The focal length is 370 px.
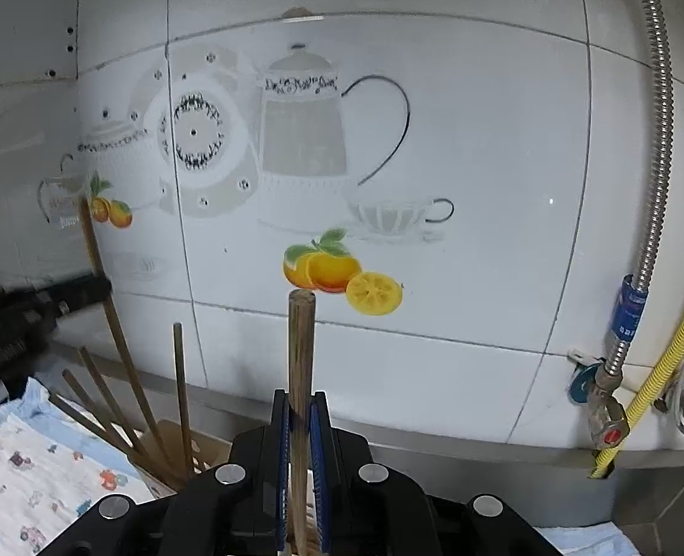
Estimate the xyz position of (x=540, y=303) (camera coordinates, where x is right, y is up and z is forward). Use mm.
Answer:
(161, -17, 270)

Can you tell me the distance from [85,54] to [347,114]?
281 millimetres

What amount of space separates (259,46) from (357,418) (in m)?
0.35

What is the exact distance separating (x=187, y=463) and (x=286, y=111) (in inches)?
12.20

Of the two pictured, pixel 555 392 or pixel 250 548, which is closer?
pixel 250 548

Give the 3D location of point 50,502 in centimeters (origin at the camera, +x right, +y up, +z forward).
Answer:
(-36.1, -28.1, 29.7)

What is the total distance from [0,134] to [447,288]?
0.58 meters

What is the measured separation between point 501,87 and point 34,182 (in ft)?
1.64

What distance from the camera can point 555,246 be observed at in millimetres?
251

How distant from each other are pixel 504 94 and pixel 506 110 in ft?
0.04

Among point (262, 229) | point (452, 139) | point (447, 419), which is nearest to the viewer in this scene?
point (452, 139)

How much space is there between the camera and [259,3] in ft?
0.74

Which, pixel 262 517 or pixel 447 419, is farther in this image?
pixel 447 419

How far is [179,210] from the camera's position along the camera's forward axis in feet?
1.02

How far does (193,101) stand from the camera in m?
0.27

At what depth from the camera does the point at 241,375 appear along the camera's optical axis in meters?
0.37

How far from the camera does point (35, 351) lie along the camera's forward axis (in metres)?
0.12

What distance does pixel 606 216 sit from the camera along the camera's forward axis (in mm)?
231

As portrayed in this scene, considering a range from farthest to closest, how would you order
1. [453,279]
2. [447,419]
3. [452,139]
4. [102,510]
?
[447,419] > [453,279] > [452,139] > [102,510]

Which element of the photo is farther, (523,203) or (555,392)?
(555,392)

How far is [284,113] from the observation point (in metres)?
0.26

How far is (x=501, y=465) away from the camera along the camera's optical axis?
31.0 cm

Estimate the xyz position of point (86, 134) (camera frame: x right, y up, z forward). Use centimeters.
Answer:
(-25.5, 15.6, 29.8)
